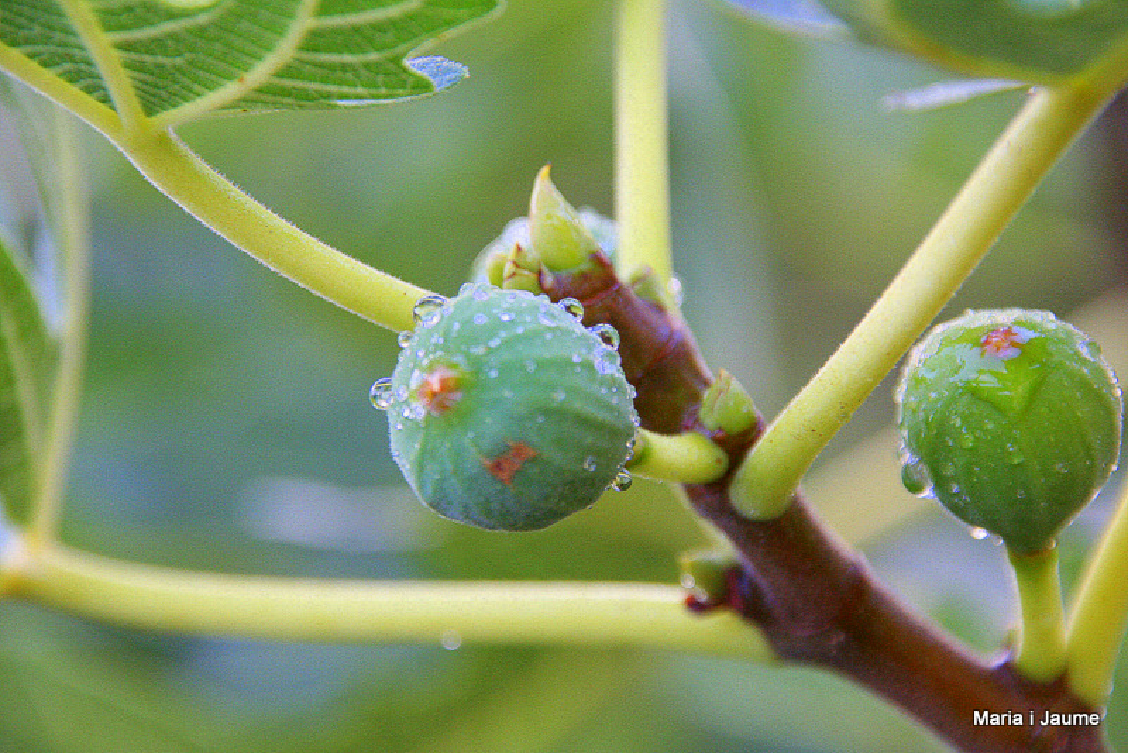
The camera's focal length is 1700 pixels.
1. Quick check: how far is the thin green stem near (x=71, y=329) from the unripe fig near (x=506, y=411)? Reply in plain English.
About 95 millimetres, straight-line.
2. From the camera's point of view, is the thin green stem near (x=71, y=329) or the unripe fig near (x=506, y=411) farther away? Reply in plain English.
The thin green stem.
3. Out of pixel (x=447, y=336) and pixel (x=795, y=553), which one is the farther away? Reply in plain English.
Pixel (x=795, y=553) is deeper.
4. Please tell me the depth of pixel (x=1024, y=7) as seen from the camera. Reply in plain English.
Close to 132 millimetres.
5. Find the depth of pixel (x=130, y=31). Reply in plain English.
Pixel (x=130, y=31) sits about 140 millimetres away.
